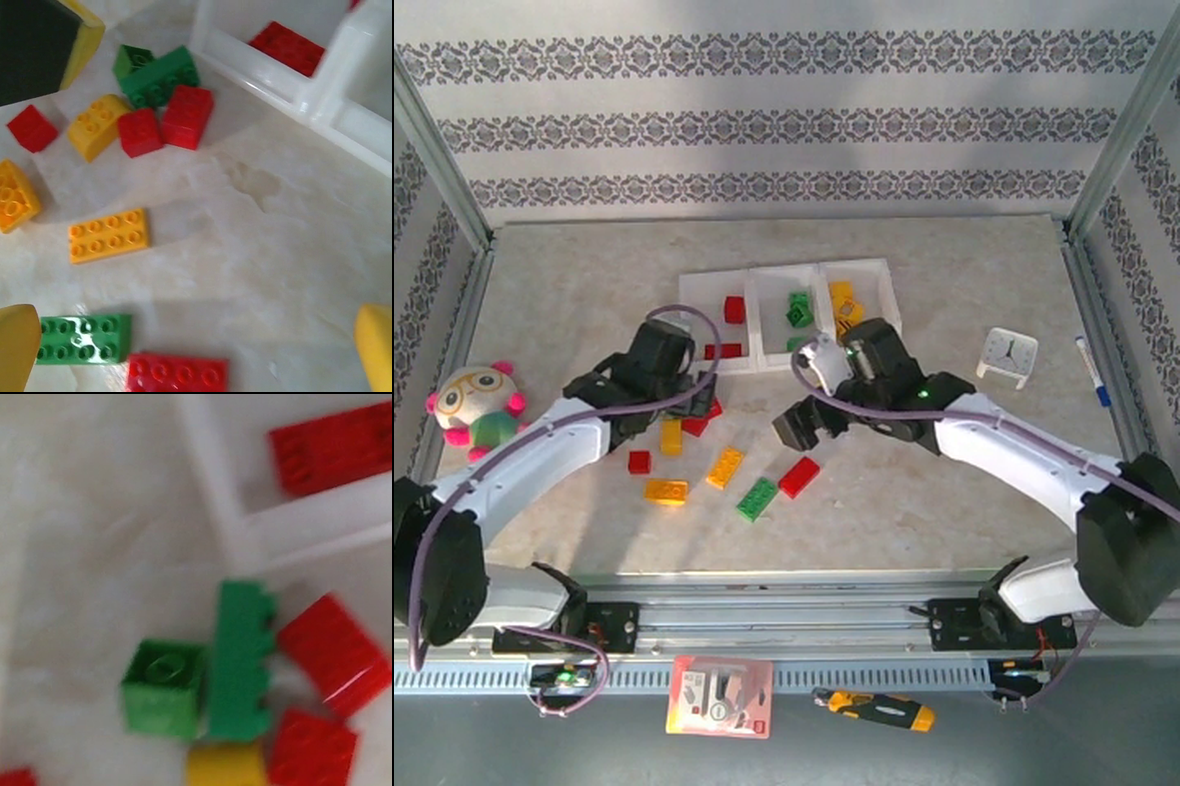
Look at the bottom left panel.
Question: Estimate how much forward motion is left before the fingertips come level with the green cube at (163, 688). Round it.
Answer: Approximately 0.09 m.

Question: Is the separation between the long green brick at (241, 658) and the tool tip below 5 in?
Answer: Yes.

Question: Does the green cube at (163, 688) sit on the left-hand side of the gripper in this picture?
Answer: Yes.

